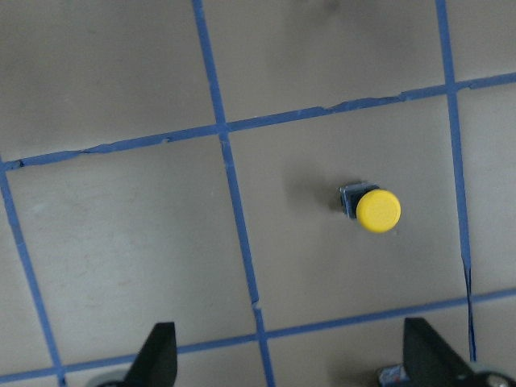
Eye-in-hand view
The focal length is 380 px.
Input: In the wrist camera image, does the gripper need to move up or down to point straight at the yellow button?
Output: Up
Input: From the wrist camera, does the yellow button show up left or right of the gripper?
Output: Right
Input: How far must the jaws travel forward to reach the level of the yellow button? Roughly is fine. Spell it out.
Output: Seventeen centimetres
